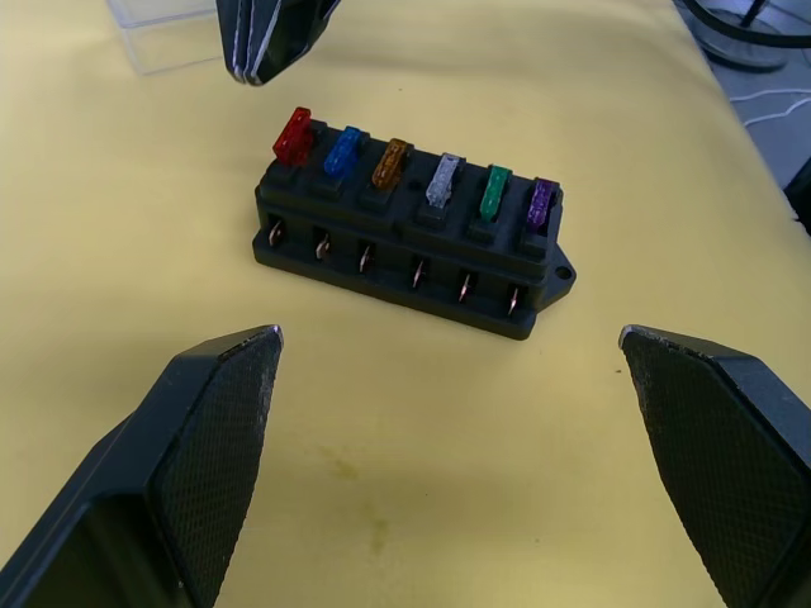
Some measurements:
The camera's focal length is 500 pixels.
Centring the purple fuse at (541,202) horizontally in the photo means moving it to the left.
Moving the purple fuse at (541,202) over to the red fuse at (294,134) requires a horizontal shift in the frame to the left.
